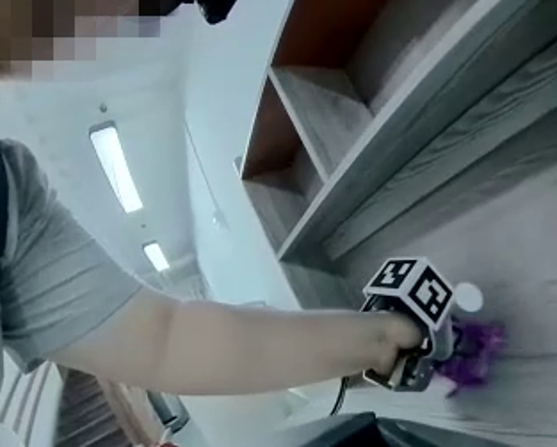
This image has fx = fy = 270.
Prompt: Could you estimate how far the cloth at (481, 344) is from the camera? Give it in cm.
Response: 26.0 cm

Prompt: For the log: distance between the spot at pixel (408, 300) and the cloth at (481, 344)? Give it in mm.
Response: 152 mm

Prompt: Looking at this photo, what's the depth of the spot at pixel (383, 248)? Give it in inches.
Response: 17.7 in

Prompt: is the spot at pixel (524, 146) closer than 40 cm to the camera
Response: yep

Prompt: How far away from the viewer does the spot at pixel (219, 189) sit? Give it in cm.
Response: 160.0 cm

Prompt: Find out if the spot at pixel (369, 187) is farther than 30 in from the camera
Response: nope

